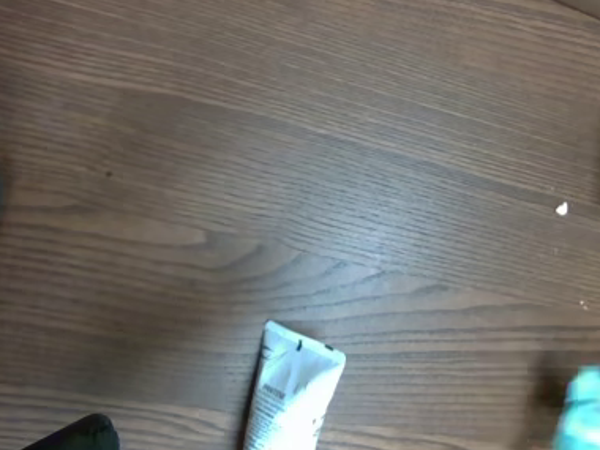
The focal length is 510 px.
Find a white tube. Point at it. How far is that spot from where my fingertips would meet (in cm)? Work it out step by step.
Where the fingertips would meet: at (373, 445), depth ≈ 9.5 cm
White tube: at (300, 363), depth ≈ 33.6 cm
Forward = object depth - fingertip depth = 33.6 - 9.5 = 24.1 cm
Right of the fingertips ≈ -5.0 cm
Down from the fingertips ≈ 3.2 cm
Straight-line distance = sqrt(forward^2 + right^2 + down^2) = sqrt(24.1^2 + (-5.0)^2 + 3.2^2) = 24.8 cm
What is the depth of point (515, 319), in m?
0.428
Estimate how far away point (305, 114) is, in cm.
37.6
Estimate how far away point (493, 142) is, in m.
0.419
